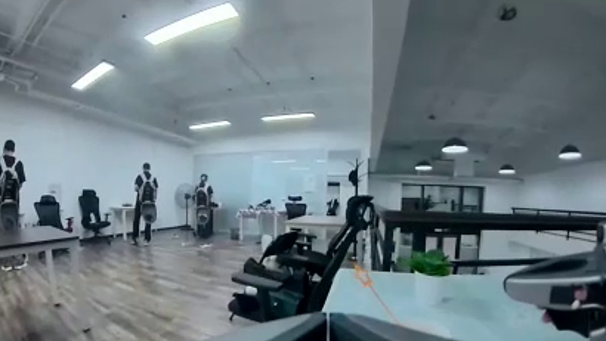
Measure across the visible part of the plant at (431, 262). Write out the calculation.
Physical span: about 15.0 cm
Edge pixels: (399, 262), (450, 262)
Span in pixels = 450 - 399 = 51 px
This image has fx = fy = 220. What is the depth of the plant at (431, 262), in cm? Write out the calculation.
Depth = focal length * physical span / span in pixels = 220 * 15.0 / 51 = 64.7 cm
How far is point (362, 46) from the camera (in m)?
3.32
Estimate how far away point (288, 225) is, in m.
2.77
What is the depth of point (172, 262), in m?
3.03
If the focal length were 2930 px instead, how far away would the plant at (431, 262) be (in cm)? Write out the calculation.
Depth = focal length * physical span / span in pixels = 2930 * 15.0 / 51 = 861.8 cm
